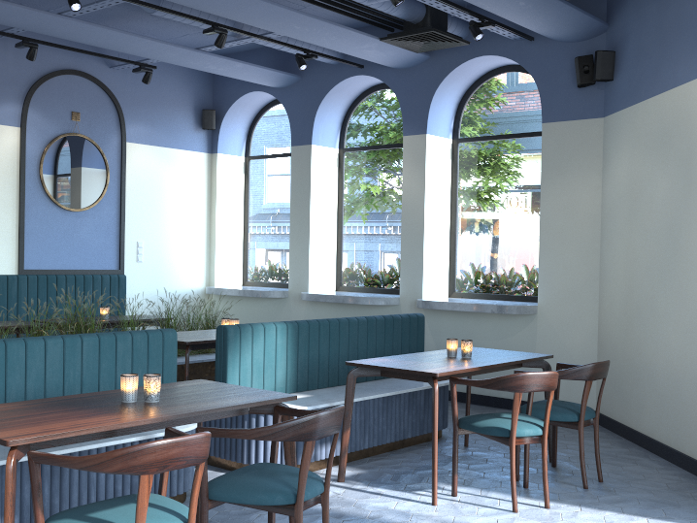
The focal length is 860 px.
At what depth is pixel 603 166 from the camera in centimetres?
756

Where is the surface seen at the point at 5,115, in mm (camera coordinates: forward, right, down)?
(8818, -3515, -1490)

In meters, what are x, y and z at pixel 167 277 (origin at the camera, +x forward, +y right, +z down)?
(10.43, -2.20, 0.20)

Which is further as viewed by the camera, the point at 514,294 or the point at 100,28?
the point at 514,294

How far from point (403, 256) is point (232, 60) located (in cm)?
274

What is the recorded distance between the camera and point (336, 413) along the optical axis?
3519mm

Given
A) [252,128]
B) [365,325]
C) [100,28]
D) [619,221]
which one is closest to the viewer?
[365,325]

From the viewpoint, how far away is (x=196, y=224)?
35.3 ft

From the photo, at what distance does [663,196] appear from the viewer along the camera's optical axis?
6.37 meters

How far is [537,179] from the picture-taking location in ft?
28.0

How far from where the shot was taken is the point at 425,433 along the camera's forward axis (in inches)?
256

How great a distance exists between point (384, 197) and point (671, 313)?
13.8 feet

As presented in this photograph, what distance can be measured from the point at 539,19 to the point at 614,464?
3.56m

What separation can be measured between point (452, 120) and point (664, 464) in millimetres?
4380

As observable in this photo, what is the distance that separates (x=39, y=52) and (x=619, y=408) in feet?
22.2

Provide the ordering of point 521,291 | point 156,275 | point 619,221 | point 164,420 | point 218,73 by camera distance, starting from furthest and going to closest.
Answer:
point 156,275 → point 218,73 → point 521,291 → point 619,221 → point 164,420

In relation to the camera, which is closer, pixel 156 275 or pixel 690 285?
pixel 690 285

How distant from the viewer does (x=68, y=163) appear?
30.7ft

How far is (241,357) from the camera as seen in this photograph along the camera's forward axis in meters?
5.61

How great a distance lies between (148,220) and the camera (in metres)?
10.2

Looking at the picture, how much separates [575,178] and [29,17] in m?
4.98

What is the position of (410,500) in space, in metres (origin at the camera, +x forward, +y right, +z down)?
(5.00, 0.36, 1.39)

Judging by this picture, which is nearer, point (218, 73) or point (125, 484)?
point (125, 484)
